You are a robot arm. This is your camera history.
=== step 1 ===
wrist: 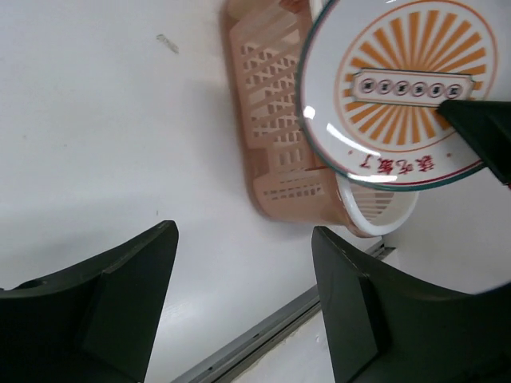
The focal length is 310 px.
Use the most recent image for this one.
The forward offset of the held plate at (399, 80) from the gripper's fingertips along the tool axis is 0.14 m.
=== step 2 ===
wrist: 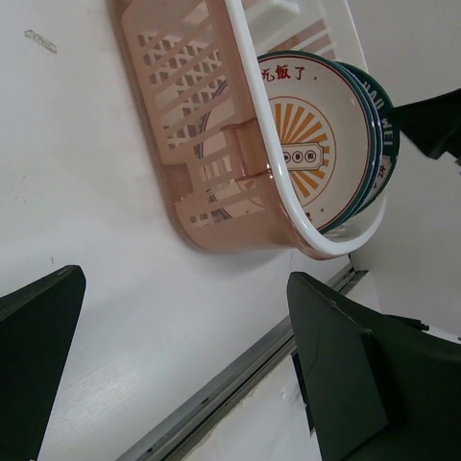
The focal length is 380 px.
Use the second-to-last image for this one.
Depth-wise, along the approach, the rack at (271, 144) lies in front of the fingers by 0.22 m.
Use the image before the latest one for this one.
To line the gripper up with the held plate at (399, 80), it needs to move 0.12 m to the right.
